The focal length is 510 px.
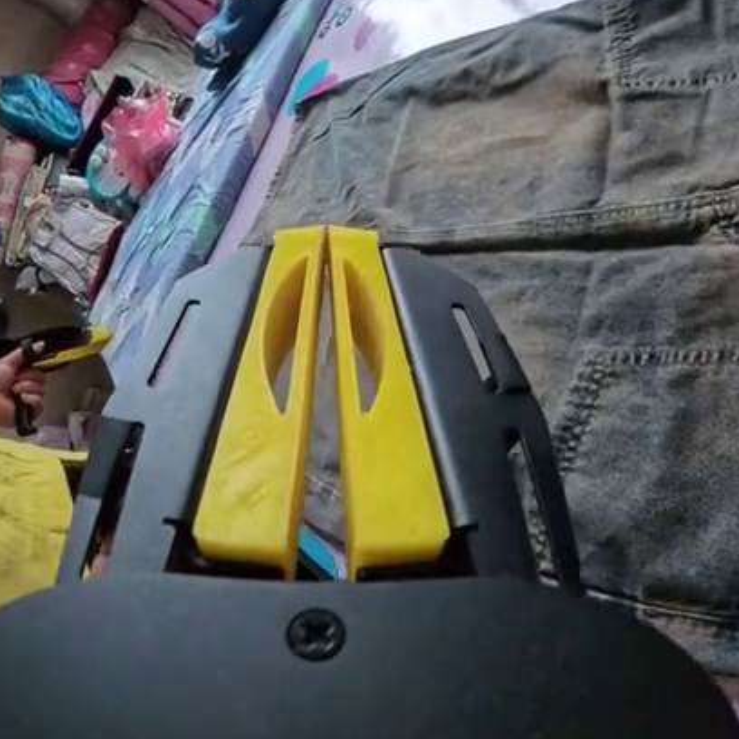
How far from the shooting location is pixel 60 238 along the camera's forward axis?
1.754 m

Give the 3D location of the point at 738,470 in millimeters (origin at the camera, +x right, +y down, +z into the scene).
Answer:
(184, 60, 225)

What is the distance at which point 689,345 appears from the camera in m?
0.262

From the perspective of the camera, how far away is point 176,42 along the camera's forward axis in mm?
2161

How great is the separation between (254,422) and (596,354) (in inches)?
11.13

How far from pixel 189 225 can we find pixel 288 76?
0.387 meters

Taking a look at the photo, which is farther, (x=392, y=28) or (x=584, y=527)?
(x=392, y=28)

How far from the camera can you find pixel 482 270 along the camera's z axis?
0.405m

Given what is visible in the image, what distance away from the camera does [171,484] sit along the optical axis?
0.069 metres

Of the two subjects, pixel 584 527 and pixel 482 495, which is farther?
pixel 584 527

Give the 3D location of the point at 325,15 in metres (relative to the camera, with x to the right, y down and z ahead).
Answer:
(-0.086, -0.777, 0.945)

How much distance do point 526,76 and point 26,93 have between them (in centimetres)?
261.6

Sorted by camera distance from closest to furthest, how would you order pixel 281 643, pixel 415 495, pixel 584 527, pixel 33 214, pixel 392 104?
pixel 281 643 → pixel 415 495 → pixel 584 527 → pixel 392 104 → pixel 33 214

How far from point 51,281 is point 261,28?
1.391 m

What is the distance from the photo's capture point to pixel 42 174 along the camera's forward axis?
6.874 ft

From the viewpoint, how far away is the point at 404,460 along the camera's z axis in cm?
7.6

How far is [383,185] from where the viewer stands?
0.555m

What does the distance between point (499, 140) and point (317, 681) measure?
1.545 feet

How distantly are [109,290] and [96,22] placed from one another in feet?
5.947

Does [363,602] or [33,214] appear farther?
[33,214]

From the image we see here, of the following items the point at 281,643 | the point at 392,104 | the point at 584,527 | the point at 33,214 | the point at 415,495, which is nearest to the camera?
the point at 281,643

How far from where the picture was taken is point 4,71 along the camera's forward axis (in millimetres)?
2112

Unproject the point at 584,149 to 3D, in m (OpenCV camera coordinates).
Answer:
(0.170, -0.159, 0.351)
